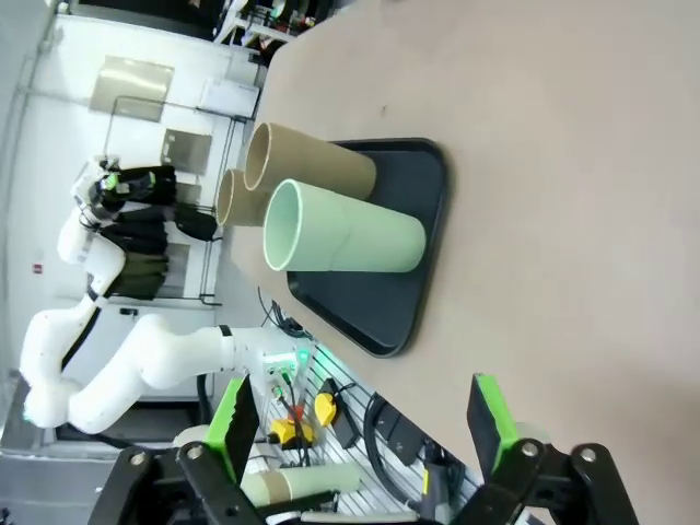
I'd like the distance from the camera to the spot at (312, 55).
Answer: 74.1 cm
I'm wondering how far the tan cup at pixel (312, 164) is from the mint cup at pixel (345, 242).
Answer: 14.4 cm
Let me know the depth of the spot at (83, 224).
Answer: 78.5 cm
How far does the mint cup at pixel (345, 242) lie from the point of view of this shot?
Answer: 36.7 cm
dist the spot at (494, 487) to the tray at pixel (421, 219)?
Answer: 38.1 cm
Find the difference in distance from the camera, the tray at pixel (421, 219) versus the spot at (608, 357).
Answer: 18.8 cm
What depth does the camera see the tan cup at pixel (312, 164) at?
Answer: 46.0 cm
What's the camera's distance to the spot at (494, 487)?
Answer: 8.0 cm
